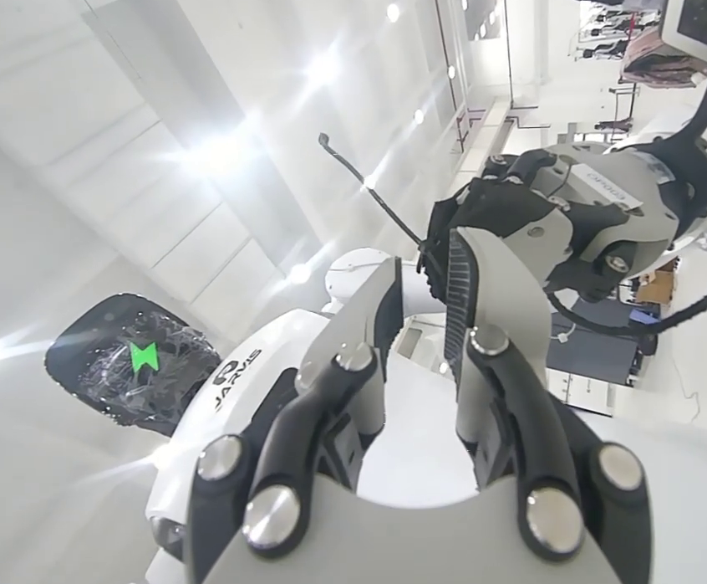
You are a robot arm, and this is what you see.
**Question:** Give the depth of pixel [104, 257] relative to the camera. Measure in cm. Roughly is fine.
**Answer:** 390 centimetres.

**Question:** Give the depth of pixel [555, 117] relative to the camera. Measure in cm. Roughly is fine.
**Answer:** 572 centimetres.

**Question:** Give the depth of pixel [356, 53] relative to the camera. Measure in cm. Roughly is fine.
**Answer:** 469 centimetres.

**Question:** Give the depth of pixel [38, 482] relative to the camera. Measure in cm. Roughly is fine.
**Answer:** 374 centimetres.

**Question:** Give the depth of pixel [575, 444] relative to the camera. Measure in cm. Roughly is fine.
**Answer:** 7 centimetres.

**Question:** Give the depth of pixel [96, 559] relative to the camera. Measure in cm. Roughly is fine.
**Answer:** 417 centimetres.

